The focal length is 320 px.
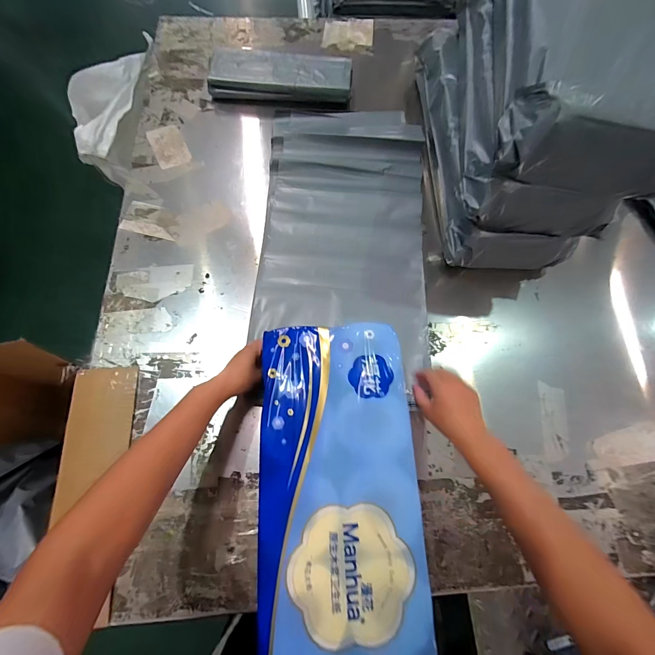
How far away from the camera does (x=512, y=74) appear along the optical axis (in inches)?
17.77

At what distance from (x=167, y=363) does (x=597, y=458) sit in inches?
30.28

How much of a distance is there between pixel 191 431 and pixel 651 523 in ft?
2.41

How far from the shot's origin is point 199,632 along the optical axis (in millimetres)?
1099

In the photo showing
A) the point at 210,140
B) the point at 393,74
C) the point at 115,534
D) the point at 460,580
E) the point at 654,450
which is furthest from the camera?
the point at 393,74

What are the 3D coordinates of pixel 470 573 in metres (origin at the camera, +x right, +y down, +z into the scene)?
(0.217, 0.373, 0.478)

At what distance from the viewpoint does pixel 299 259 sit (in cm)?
64.8

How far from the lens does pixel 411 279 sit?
636mm

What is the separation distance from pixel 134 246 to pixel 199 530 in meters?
0.55

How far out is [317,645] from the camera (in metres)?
0.36

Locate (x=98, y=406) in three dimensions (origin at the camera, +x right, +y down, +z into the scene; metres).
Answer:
(-0.381, 0.132, 0.523)

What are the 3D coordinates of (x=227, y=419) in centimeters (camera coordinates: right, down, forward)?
(-17.2, 15.8, 54.1)

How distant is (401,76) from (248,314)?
0.83 metres

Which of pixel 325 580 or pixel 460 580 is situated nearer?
pixel 325 580

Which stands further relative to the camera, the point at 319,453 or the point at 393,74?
the point at 393,74

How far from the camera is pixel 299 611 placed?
0.36 m

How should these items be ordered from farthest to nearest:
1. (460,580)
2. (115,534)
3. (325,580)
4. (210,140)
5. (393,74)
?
1. (393,74)
2. (210,140)
3. (460,580)
4. (325,580)
5. (115,534)

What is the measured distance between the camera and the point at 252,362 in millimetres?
490

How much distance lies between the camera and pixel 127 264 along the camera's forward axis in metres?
0.64

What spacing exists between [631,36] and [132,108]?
109.6 centimetres

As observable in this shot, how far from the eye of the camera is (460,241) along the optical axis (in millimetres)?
591

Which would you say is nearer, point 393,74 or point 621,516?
point 621,516

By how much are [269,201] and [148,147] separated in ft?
1.12
